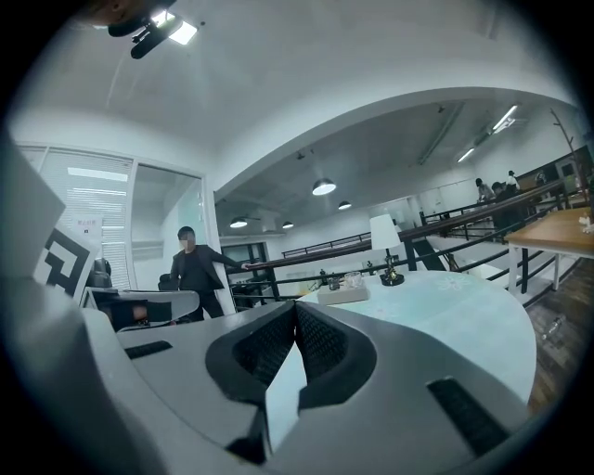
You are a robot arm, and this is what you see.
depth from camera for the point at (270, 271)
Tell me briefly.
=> 150 cm, roughly.
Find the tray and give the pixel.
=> (343, 296)
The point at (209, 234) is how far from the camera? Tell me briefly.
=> Roughly 163 cm from the viewpoint.
